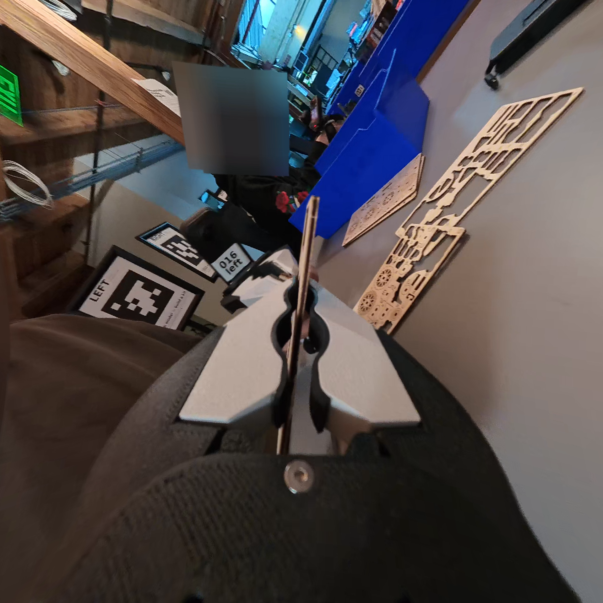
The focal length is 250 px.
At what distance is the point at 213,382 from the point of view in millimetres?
73

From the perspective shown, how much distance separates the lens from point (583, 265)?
0.474 feet

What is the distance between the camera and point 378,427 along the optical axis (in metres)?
0.063

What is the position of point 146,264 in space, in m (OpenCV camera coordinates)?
(-0.515, -0.124, 0.842)

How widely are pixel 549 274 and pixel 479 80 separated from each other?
360 millimetres

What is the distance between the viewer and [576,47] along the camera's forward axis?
0.228 metres

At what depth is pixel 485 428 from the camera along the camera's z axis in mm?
147

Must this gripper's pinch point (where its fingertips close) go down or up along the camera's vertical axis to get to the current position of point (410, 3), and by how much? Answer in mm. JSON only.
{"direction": "up", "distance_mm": 613}

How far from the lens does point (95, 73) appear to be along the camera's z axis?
5.103ft

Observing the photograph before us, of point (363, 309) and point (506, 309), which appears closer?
point (506, 309)

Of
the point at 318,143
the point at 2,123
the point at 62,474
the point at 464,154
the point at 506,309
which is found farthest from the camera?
the point at 2,123

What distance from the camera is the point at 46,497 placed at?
0.634 ft

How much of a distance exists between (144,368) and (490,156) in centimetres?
46.1

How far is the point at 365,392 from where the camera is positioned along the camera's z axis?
2.79 inches

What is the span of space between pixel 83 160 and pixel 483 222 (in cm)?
518.3

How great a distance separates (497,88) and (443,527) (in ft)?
1.465

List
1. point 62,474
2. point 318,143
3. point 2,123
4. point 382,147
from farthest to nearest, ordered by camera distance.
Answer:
1. point 2,123
2. point 318,143
3. point 382,147
4. point 62,474

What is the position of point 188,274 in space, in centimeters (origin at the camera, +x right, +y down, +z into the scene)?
(-189.0, -44.4, 423.6)

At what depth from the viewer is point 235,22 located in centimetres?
460.4

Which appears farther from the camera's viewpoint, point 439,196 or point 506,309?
point 439,196

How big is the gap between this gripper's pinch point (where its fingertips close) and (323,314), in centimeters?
5.5

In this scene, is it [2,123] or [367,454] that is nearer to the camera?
[367,454]

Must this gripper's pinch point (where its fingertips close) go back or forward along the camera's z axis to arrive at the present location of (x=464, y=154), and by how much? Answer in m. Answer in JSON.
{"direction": "forward", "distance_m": 0.141}

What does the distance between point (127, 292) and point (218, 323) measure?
4006 millimetres

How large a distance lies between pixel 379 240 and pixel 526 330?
0.248 meters

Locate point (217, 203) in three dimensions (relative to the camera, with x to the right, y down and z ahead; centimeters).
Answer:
(-162.1, -190.0, 488.2)

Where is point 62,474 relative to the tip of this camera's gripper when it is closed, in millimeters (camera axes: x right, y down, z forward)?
(-196, 156, 55)
